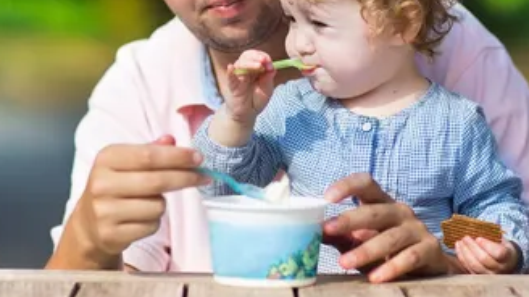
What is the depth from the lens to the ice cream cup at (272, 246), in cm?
211.9
